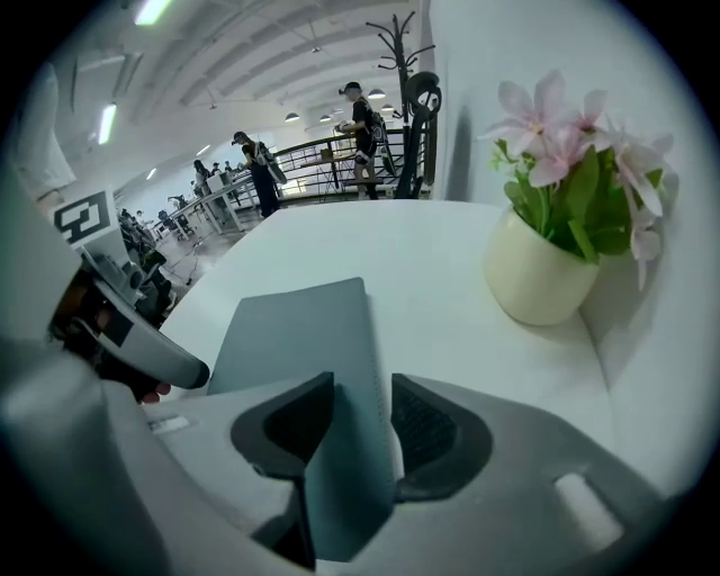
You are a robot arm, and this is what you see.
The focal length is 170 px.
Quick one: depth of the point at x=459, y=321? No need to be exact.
The point at x=459, y=321 sits about 15 centimeters away.
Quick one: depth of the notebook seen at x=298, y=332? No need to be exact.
The notebook seen at x=298, y=332 sits about 15 centimeters away.
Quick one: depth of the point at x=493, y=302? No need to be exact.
The point at x=493, y=302 sits about 15 centimeters away.
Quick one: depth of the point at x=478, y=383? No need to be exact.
The point at x=478, y=383 sits about 11 centimeters away.
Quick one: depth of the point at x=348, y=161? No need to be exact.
The point at x=348, y=161 sits about 257 centimeters away.
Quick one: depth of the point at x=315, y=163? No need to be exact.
The point at x=315, y=163 sits about 214 centimeters away.
